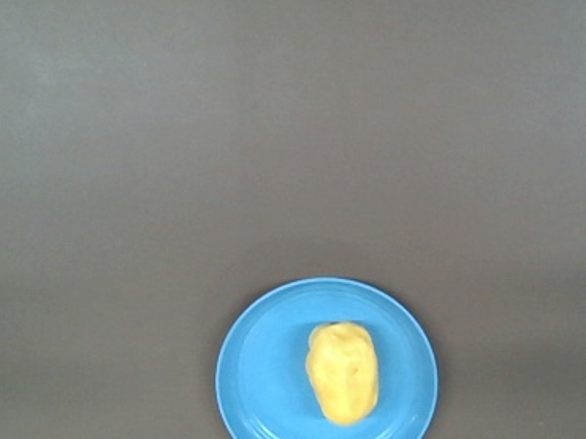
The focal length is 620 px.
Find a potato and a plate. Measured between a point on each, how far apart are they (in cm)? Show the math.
Potato: pixel (342, 371), depth ≈ 50.8 cm
Plate: pixel (263, 411), depth ≈ 56.8 cm
Offset in the image plane ≈ 8.6 cm
Depth offset = 56.8 - 50.8 = 6.0 cm
Total distance = sqrt(offset in the image plane^2 + depth offset^2) = sqrt(8.6^2 + 6.0^2) = 10.5 cm
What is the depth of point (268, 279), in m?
0.552
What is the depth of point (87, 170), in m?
0.538
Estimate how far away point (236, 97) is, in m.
0.524
